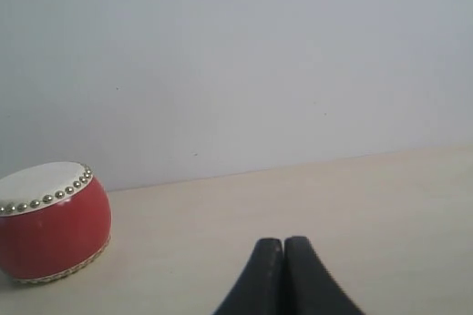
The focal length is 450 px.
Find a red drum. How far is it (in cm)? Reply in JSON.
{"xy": [46, 209], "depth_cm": 48.4}
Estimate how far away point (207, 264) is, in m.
0.506
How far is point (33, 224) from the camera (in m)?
0.480
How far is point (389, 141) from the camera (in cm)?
70.7
